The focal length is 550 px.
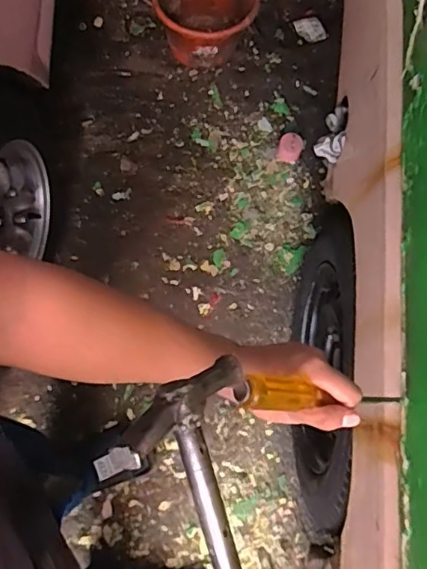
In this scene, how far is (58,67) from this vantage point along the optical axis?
4.695 ft

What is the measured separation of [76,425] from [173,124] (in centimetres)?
78.9

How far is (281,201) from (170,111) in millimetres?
384

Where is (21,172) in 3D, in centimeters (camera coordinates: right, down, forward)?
(-40.3, -23.6, 111.7)

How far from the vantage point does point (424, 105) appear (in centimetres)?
55.6

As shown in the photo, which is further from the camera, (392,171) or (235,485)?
(235,485)

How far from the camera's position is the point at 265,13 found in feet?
5.111

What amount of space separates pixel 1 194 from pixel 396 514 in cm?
85.8

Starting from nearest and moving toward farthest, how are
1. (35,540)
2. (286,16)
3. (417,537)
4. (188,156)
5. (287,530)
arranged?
(35,540), (417,537), (287,530), (188,156), (286,16)

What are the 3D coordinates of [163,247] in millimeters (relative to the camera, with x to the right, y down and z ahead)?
(-125, -94, 1362)

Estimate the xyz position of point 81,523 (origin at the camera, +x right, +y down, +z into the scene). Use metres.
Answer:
(-0.288, 0.512, 1.245)

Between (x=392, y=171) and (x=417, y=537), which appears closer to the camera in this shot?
(x=417, y=537)

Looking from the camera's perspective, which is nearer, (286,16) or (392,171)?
(392,171)

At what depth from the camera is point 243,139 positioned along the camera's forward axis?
1434 millimetres

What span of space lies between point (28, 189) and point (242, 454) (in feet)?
2.461

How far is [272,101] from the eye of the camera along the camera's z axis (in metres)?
1.460

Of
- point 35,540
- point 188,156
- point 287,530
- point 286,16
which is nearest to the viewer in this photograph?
point 35,540

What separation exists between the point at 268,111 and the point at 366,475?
3.419 ft

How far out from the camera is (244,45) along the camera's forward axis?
1486mm

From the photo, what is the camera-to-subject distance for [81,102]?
1450 millimetres

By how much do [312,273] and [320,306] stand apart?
0.070 m

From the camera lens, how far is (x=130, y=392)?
1.296 metres

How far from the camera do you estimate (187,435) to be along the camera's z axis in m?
0.298
